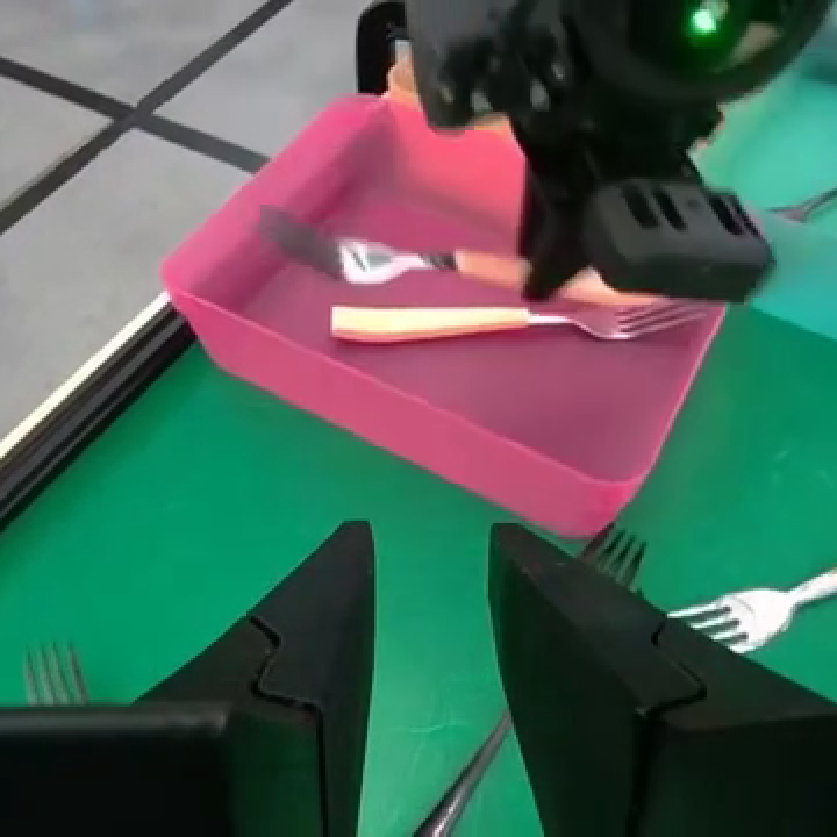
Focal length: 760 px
Tell me the distance between the camera and the slim dark black metal fork at 52,666. (in centimetres) Roughly is fine.
Answer: 33 centimetres.
Does the pink bin at 526,415 lie on the left-hand or right-hand side of the gripper?
Answer: Right.
can u tell if the tan-handled fork at 742,619 is left or right of gripper
Answer: Right.
